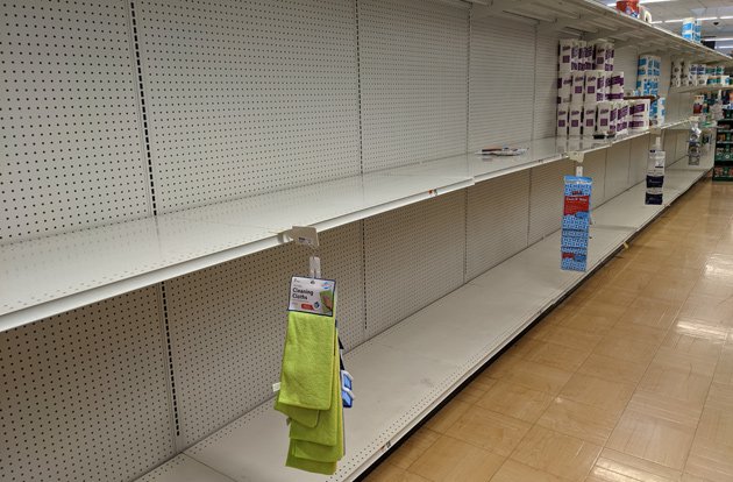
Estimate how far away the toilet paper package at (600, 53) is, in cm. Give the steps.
Opposite edges: (602, 40), (599, 69)
Real span ≈ 24.4 cm
Span in pixels = sqrt((602 - 599)^2 + (69 - 40)^2) = 29 px
Focal length ≈ 560 px
Distance = focal length * real span / span in pixels = 560 * 24.4 / 29 = 471.2 cm
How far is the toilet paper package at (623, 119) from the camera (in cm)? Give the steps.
Opposite edges: (625, 100), (621, 134)
Real span ≈ 28.3 cm
Span in pixels = sqrt((625 - 621)^2 + (134 - 100)^2) = 34 px
Distance = focal length * real span / span in pixels = 560 * 28.3 / 34 = 466.1 cm
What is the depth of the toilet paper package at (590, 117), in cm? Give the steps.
Opposite edges: (590, 103), (588, 135)
Real span ≈ 25.5 cm
Span in pixels = sqrt((590 - 588)^2 + (135 - 103)^2) = 32 px
Distance = focal length * real span / span in pixels = 560 * 25.5 / 32 = 446.2 cm
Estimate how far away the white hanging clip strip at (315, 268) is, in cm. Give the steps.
Opposite edges: (315, 256), (315, 278)
Real span ≈ 6.0 cm
Span in pixels = 278 - 256 = 22 px
Distance = focal length * real span / span in pixels = 560 * 6.0 / 22 = 152.7 cm
